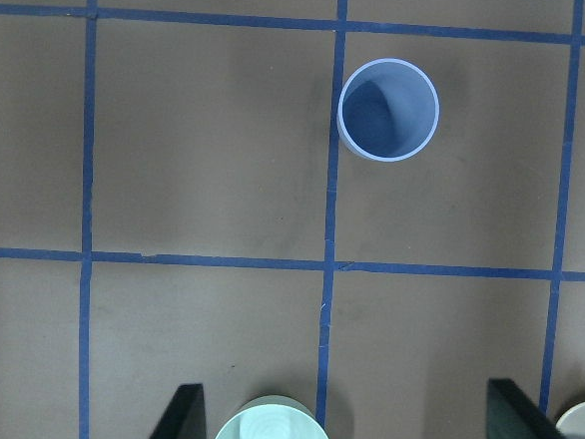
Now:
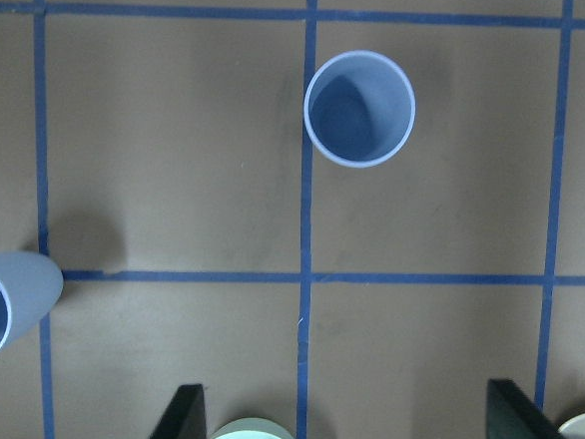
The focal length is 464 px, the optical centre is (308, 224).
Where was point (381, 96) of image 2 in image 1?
[406, 99]
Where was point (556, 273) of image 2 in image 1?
[563, 269]
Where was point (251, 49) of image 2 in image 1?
[285, 53]
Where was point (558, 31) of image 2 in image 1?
[568, 47]
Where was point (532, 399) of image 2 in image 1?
[537, 389]
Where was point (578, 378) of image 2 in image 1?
[581, 369]
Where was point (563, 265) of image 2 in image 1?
[570, 262]
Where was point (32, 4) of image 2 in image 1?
[85, 9]
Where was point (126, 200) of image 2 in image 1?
[165, 188]
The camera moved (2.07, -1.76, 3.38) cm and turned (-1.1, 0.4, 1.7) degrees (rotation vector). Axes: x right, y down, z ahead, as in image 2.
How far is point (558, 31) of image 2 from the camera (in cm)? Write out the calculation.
Same point in image 1: (568, 47)
Lens distortion: small
With the camera's turn undone = (568, 47) rotated by (1.1, -0.4, -1.7) degrees = (560, 30)
Parallax in x = 560 − 558 = 2 px, too small to triangulate
Depth ≈ 42.3 cm
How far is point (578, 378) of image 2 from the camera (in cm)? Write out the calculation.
Same point in image 1: (581, 369)
Lens distortion: small
With the camera's turn undone = (581, 369) rotated by (1.1, -0.4, -1.7) degrees = (579, 351)
Parallax in y = 351 − 378 = -27 px
Pixels from centre = 351 − 224 = 127 px
Depth = (focal length × move down − pixels from centre × move ahead) / parallax = (464 × (-1.76) − 127 × 3.38) / (-27) = (-816.64 − 429.26) / (-27) = -1245.9 / (-27) = 46.1 cm
